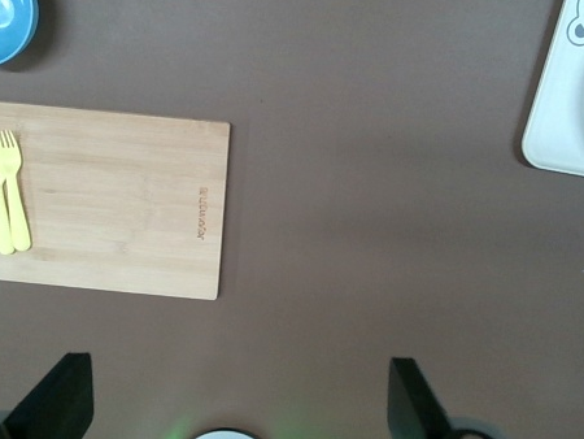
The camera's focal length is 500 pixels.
the spot at pixel (x=157, y=355) range from camera	719 mm
measured depth of the spot at pixel (x=393, y=187)	660 mm
the spot at pixel (x=57, y=43) vs the spot at pixel (x=94, y=344) nearer	the spot at pixel (x=57, y=43)
measured depth of the spot at pixel (x=506, y=205)	673 mm
Euclidean the spot at pixel (x=506, y=205)–the spot at pixel (x=57, y=43)	606 mm
